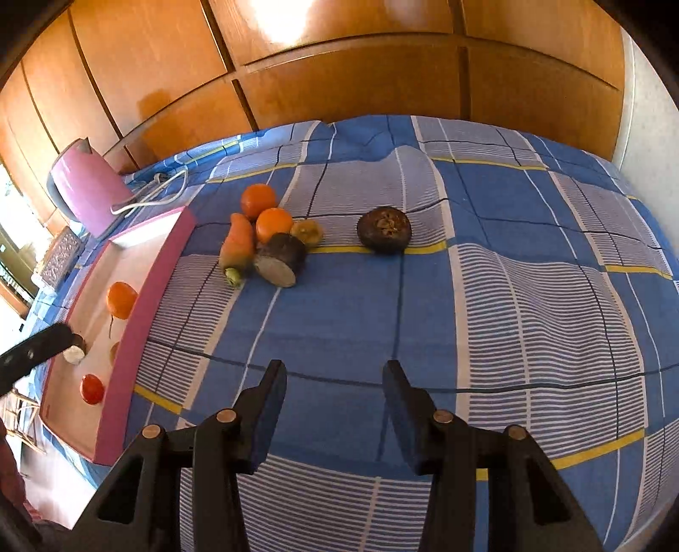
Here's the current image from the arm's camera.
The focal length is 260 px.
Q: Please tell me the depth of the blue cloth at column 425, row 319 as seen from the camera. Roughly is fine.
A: 16 cm
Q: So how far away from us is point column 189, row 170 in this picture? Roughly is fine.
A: 43 cm
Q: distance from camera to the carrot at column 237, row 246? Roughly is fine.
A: 21 cm
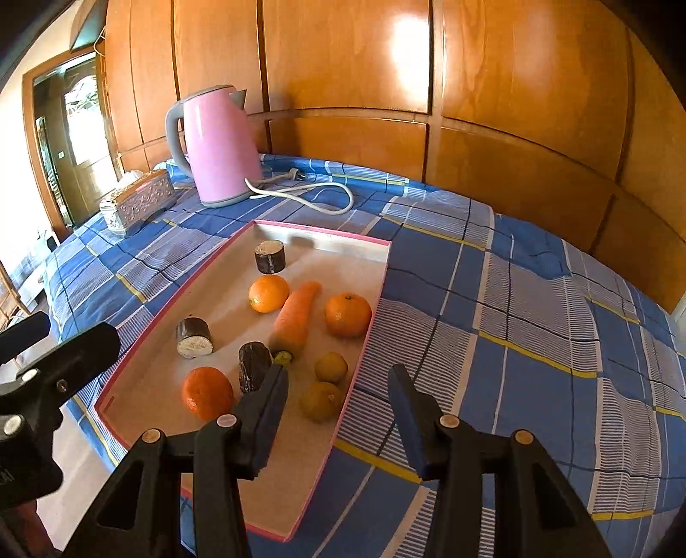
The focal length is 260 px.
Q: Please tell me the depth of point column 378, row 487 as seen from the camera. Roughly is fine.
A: 14 cm
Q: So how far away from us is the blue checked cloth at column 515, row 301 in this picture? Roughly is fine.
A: 27 cm
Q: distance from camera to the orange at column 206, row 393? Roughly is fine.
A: 16 cm
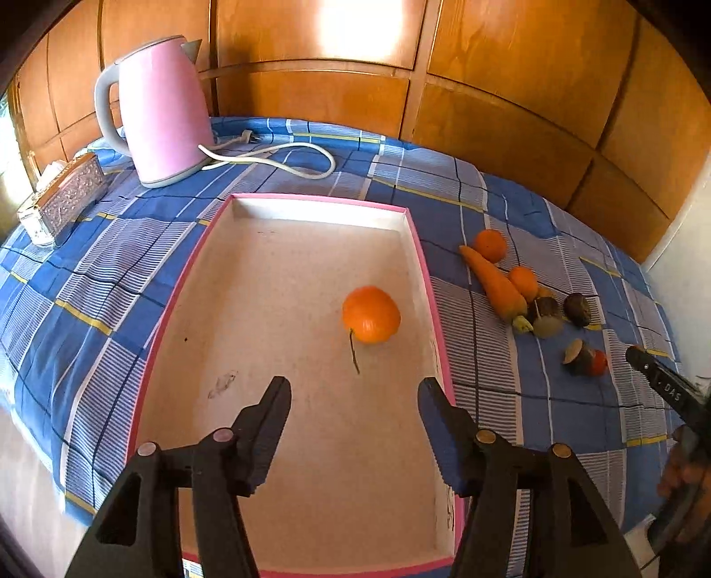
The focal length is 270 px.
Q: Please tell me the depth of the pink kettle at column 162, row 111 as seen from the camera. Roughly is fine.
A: 23 cm
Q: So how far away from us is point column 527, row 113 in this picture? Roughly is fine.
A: 31 cm
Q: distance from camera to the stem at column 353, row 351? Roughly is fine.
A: 19 cm
